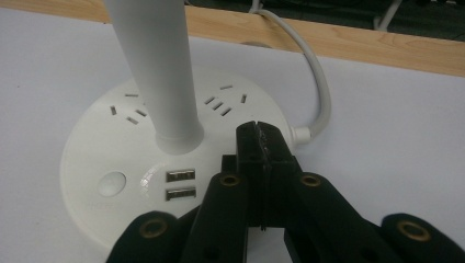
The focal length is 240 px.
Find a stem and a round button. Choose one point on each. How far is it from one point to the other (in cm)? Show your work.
Stem: at (158, 70), depth: about 7.9 cm
Round button: at (111, 183), depth: about 10.7 cm
Difference across the image: about 5.3 cm
Depth difference = 10.7 - 7.9 = 2.8 cm
Straight-line distance = sqrt(difference across the image^2 + depth difference^2) = sqrt(5.3^2 + 2.8^2) = 6.0 cm
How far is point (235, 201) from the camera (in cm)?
6.3
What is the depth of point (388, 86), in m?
0.19
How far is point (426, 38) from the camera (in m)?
0.28
